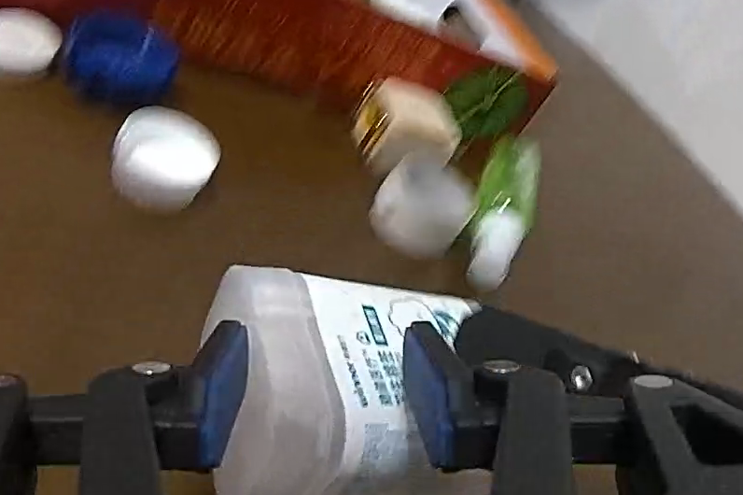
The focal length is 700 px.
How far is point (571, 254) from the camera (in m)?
0.397
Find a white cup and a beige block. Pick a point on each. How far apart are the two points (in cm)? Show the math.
White cup: at (416, 212), depth ≈ 31.7 cm
Beige block: at (403, 123), depth ≈ 35.2 cm
Gap in the image plane ≈ 4.3 cm
Depth gap = 35.2 − 31.7 = 3.5 cm
Straight-line distance = √(gap in the image plane² + depth gap²) = √(4.3² + 3.5²) = 5.5 cm
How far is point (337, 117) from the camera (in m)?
0.387
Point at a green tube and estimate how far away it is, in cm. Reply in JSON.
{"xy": [506, 186], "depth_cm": 35.8}
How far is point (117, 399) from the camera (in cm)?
9.2
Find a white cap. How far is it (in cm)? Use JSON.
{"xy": [163, 159], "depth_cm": 26.6}
